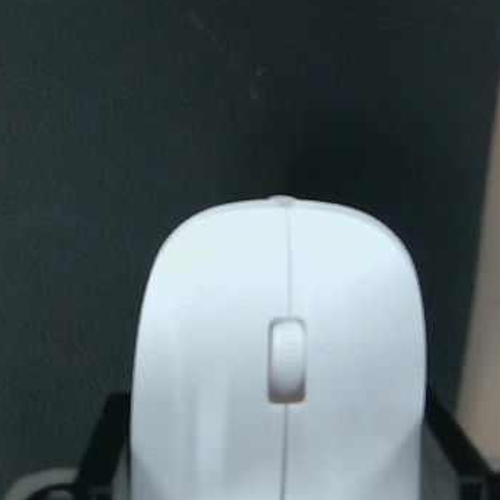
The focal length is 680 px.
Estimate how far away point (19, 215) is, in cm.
18.2
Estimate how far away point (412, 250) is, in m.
0.186
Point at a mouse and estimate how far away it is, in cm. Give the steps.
Position in the image: (278, 384)
Edges: (134, 362), (425, 362)
Size in pixels = 425 − 134 = 291 px
Actual size ≈ 5.8 cm
Distance from the camera = focal length × actual size ÷ size in pixels = 680 × 5.8 ÷ 291 = 13.6 cm
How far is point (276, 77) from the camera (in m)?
0.178
